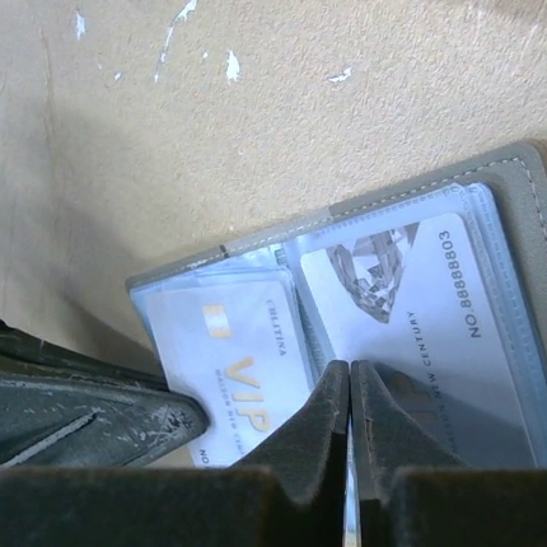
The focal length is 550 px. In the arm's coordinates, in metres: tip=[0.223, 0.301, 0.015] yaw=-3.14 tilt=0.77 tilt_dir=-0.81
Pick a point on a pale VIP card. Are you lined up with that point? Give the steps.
Pale VIP card: at (233, 359)
Spot straight below the gripper: (371, 357)
Gap right in the picture ≈ -0.047 m
Gap up in the picture ≈ -0.009 m
Picture right, in the arm's axes = (cos(yaw), sin(yaw)) = (cos(-3.14), sin(-3.14)) = (-1.000, -0.002)
Picture up, in the arm's axes = (-sin(yaw), cos(yaw)) = (0.002, -1.000)
Move = gap right × picture right + gap up × picture up = -0.047 × (-1.000, -0.002) + (-0.009) × (0.002, -1.000) = (0.047, 0.009) m
Target = tip + move = (0.223, 0.301) + (0.047, 0.009) = (0.270, 0.310) m
Length of the move = √(0.047² + 0.009²) = 0.048 m
Lined up (within 0.02 m)? 0.048 ≥ 0.02, so no
